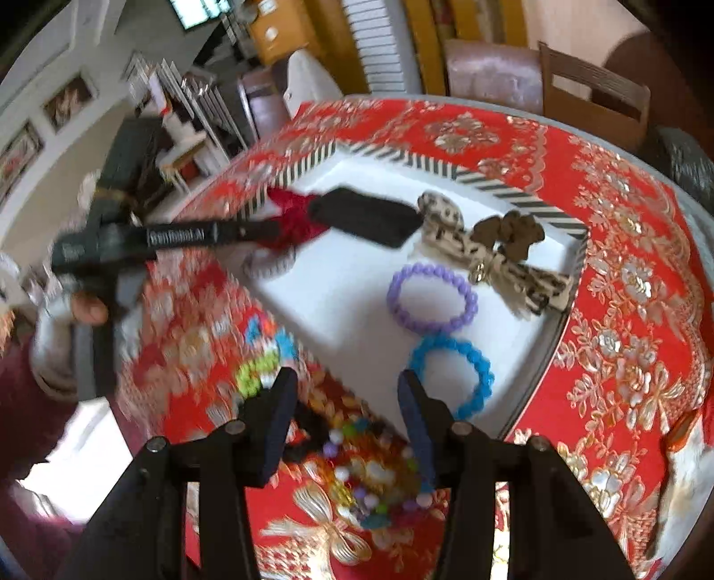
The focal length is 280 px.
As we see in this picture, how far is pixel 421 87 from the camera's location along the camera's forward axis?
36.10 inches

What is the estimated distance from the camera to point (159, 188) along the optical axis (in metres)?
2.534

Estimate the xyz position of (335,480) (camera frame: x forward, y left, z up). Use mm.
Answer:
(154, 6, -116)

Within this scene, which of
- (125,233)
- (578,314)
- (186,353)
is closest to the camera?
(125,233)

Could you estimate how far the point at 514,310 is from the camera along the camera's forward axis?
0.593 ft

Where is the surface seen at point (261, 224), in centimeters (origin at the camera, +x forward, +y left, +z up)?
(20.0, 6.5, 6.3)

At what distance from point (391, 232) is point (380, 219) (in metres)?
0.017

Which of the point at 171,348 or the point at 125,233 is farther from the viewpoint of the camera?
the point at 171,348

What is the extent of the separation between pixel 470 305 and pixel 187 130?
317.5 centimetres

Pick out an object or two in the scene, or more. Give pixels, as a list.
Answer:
- beaded bracelet [371,473]
- purple bracelet [432,298]
- blue bracelet [452,377]
- red tablecloth [625,312]

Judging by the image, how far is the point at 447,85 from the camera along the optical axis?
29.29 inches

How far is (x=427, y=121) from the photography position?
1.265ft

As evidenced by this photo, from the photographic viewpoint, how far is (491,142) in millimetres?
311

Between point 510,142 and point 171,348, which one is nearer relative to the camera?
point 171,348

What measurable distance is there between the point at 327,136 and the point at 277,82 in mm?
731

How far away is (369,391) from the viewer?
0.598 ft

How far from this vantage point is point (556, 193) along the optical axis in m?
0.232

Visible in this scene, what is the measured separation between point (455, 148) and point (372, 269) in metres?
0.247
